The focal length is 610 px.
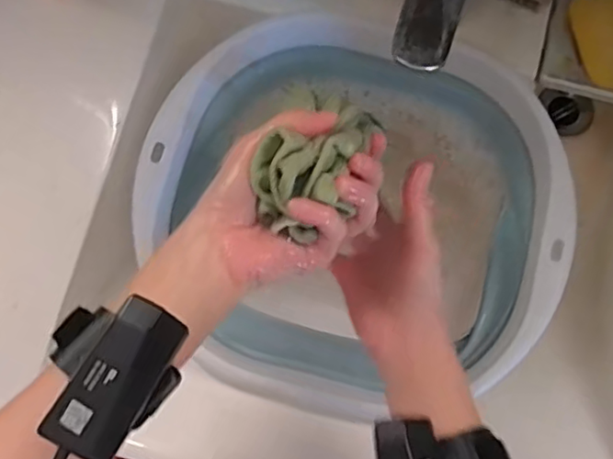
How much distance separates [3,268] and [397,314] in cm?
36.3

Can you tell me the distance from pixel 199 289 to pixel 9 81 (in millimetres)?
328

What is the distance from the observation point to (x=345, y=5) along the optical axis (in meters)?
0.547

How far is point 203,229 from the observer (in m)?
0.333

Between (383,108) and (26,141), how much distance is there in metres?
0.323

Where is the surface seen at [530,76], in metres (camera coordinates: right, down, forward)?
(0.197, -0.134, 0.524)

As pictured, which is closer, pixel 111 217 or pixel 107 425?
pixel 107 425

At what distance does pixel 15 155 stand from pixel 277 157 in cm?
32.3

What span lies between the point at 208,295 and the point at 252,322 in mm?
192

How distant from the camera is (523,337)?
1.556ft

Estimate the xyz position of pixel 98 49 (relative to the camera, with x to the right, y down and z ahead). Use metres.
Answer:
(-0.188, -0.164, 0.571)

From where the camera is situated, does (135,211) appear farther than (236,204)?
Yes

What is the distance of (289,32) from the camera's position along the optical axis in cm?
55.4

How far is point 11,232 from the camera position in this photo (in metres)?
0.556

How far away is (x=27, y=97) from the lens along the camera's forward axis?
1.797ft

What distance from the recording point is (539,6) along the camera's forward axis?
0.532m

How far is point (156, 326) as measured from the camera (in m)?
0.274

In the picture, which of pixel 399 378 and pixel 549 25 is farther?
pixel 549 25

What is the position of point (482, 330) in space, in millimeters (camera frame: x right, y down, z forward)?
(150, 87, 511)

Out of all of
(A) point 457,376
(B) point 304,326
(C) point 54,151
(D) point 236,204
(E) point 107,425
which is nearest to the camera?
(E) point 107,425

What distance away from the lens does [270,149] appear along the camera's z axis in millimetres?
331

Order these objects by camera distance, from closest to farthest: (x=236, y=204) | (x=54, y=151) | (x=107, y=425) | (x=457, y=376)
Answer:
(x=107, y=425)
(x=236, y=204)
(x=457, y=376)
(x=54, y=151)

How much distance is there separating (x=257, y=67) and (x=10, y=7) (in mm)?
219
